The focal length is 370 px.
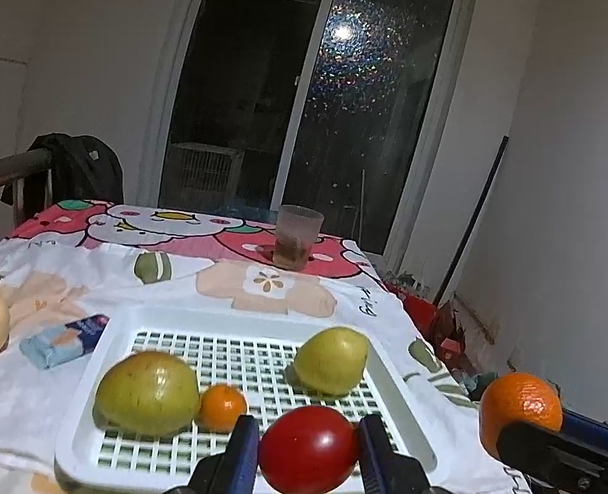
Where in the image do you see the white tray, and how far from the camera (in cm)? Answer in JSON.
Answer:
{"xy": [167, 316], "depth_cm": 40.9}

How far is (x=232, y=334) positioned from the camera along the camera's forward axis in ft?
1.396

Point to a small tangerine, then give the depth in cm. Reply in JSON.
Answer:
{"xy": [223, 408], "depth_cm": 27.2}

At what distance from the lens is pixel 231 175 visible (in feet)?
7.225

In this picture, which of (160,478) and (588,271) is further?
(588,271)

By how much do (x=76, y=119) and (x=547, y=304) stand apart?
266.8 centimetres

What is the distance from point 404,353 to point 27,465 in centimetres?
47.5

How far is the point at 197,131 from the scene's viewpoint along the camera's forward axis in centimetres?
210.4

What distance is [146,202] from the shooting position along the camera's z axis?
6.908 ft

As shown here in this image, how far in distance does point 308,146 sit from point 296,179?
0.212 m

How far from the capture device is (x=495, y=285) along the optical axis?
1.887 m

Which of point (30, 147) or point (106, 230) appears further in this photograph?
point (30, 147)

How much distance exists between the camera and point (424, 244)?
7.232ft

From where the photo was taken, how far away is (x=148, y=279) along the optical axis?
52.5 centimetres

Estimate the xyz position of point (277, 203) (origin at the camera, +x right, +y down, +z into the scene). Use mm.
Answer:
(-157, -258, 2213)

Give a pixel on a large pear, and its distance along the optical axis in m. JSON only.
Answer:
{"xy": [147, 400], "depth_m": 0.234}

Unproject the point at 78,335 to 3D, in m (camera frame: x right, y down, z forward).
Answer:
(-0.243, 0.082, 0.342)

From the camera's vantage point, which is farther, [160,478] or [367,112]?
[367,112]

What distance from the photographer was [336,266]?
785mm

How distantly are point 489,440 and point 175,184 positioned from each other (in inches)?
90.57
